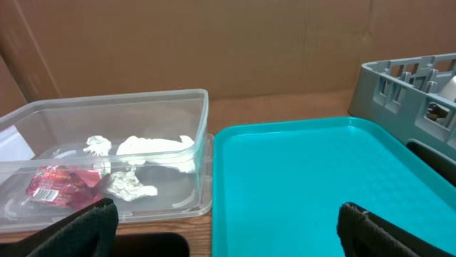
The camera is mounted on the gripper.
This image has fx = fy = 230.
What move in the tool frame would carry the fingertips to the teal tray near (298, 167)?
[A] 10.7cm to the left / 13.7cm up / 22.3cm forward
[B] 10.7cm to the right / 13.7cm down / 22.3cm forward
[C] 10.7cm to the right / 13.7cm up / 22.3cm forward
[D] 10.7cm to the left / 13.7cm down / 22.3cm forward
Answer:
[B]
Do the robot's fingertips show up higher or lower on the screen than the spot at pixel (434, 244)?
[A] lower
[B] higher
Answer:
[B]
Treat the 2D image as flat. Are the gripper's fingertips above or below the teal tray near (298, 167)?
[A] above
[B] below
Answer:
[B]
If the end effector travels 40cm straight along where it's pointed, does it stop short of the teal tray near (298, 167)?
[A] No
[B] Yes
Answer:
[A]
